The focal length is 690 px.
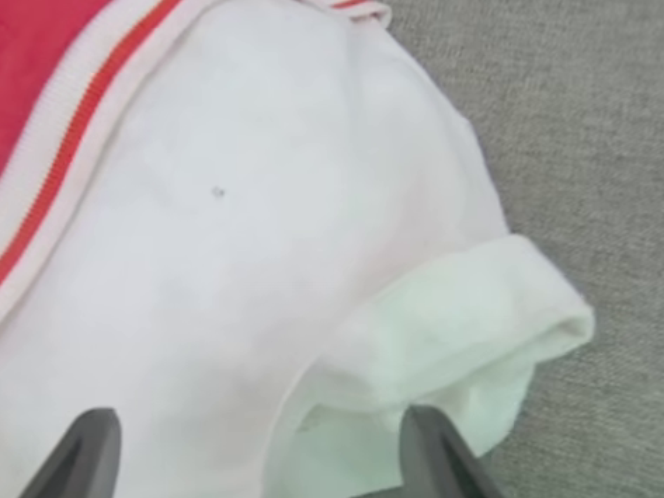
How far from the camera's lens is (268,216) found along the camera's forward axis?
13.3cm

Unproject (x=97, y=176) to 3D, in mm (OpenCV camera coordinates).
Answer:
(-46, -14, 134)

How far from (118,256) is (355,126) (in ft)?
0.173

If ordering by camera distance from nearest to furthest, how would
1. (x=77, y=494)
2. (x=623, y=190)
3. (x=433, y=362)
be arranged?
(x=77, y=494) < (x=433, y=362) < (x=623, y=190)

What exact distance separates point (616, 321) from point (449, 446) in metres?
0.080

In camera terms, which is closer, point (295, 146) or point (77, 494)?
point (77, 494)

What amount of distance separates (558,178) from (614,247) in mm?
21

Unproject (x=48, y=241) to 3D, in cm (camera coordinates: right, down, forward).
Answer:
(-5.5, -0.1, 13.0)

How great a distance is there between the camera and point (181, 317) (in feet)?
0.422

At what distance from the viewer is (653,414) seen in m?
0.154

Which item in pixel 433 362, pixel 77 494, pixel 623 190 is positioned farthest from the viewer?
pixel 623 190

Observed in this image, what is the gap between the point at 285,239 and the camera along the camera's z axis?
13.2cm

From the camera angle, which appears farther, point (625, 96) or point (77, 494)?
point (625, 96)

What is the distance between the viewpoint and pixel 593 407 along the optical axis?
156 mm

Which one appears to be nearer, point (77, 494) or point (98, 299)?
point (77, 494)

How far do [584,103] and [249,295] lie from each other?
102 millimetres

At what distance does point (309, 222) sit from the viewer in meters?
0.133

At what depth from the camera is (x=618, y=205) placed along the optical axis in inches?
6.72

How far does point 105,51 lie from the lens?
0.442ft

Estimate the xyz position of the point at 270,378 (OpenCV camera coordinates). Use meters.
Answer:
(-0.012, 0.024, 0.127)

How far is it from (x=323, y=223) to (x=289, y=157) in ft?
0.048

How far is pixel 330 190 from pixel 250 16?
0.040 metres

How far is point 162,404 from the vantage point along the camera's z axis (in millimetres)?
126
